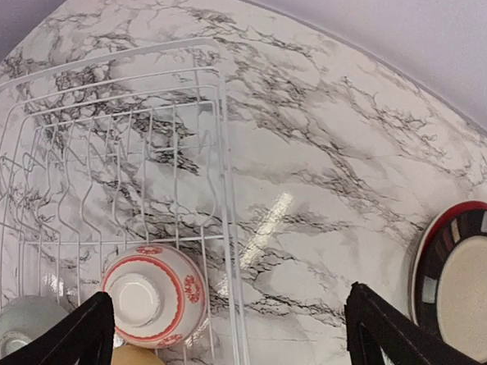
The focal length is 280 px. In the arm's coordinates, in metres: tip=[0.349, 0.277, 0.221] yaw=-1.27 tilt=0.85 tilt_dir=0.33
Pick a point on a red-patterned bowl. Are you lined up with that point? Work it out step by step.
Red-patterned bowl: pixel (154, 285)
Where the gripper would land if it went straight down: (234, 289)
Gap right in the picture: about -0.066 m
Gap up in the picture: about 0.006 m
Picture right, in the arm's axes = (cos(yaw), sin(yaw)) = (cos(-1.27), sin(-1.27)) = (0.296, -0.955)
Picture up, in the arm's axes = (-sin(yaw), cos(yaw)) = (0.955, 0.296)
Move = gap right * picture right + gap up * picture up = -0.066 * (0.296, -0.955) + 0.006 * (0.955, 0.296) = (-0.014, 0.065) m
New position = tip + move = (0.349, 0.277) + (-0.014, 0.065) = (0.335, 0.342) m
Length of the move = sqrt((-0.014)^2 + 0.065^2) = 0.066 m
Lined up (within 0.02 m)? 0.066 >= 0.02, so no
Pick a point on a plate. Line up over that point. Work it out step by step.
Plate: pixel (453, 295)
Where the gripper would land if it went straight down: (234, 289)
Gap right in the picture: about 0.274 m
Gap up in the picture: about -0.044 m
Picture right, in the arm's axes = (cos(yaw), sin(yaw)) = (cos(-1.27), sin(-1.27)) = (0.296, -0.955)
Picture up, in the arm's axes = (-sin(yaw), cos(yaw)) = (0.955, 0.296)
Move = gap right * picture right + gap up * picture up = 0.274 * (0.296, -0.955) + (-0.044) * (0.955, 0.296) = (0.039, -0.275) m
New position = tip + move = (0.349, 0.277) + (0.039, -0.275) = (0.388, 0.002) m
Length of the move = sqrt(0.039^2 + (-0.275)^2) = 0.278 m
Lined up before the move (within 0.02 m)? 0.278 >= 0.02, so no
